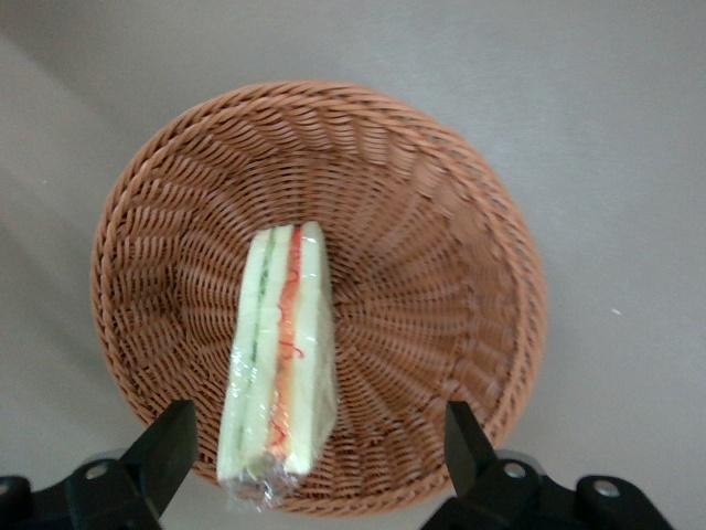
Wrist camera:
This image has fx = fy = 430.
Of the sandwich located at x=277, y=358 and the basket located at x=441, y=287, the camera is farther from the basket.
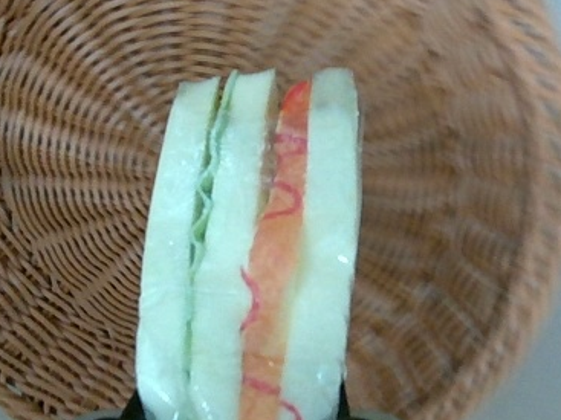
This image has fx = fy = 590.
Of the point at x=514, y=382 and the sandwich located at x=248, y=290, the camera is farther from the point at x=514, y=382.
